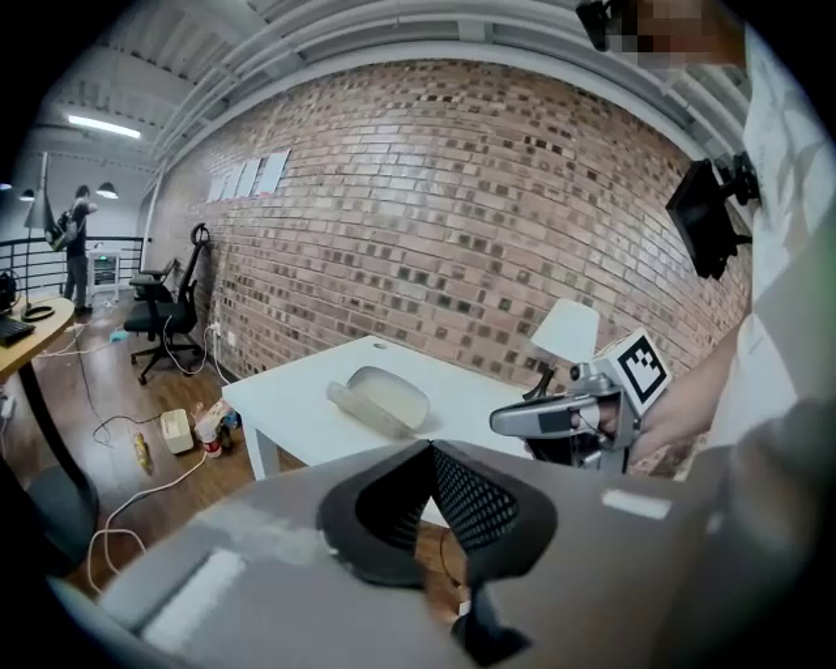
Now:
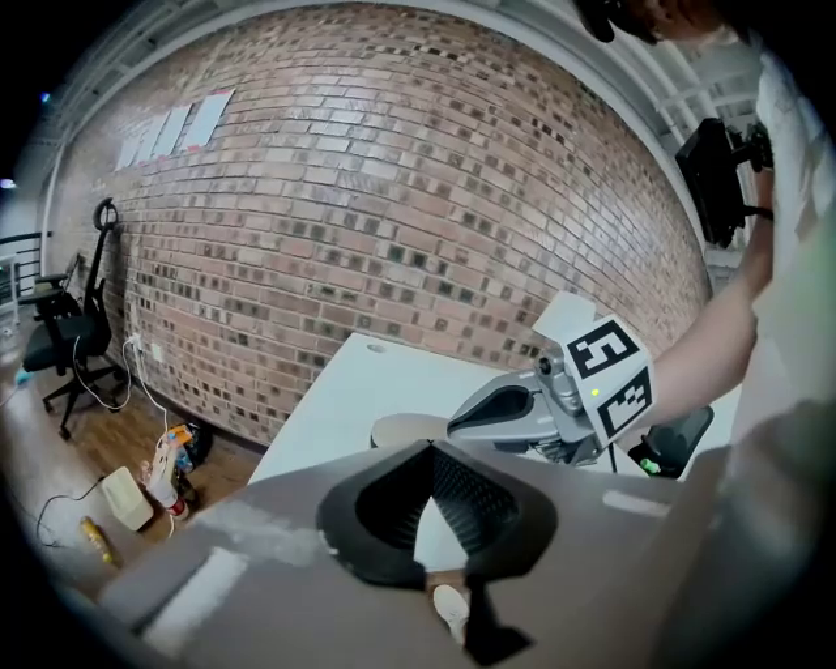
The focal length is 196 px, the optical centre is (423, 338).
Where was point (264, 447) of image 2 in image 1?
hidden
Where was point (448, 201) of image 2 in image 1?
[446, 227]
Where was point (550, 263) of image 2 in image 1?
[553, 273]
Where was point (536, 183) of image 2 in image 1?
[532, 197]
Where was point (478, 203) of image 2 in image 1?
[473, 225]
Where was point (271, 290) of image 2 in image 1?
[316, 300]
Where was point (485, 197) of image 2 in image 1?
[479, 219]
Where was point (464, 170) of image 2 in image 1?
[458, 198]
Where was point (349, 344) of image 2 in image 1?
[358, 341]
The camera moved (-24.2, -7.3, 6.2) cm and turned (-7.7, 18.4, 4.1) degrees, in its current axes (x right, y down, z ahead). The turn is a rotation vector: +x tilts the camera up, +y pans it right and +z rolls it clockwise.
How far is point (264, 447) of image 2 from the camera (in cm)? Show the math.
Same point in image 1: hidden, so can't triangulate
Depth: about 75.5 cm
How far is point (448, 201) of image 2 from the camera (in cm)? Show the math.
Same point in image 1: (446, 227)
Lens distortion: too large to triangulate
Depth: about 55.6 cm
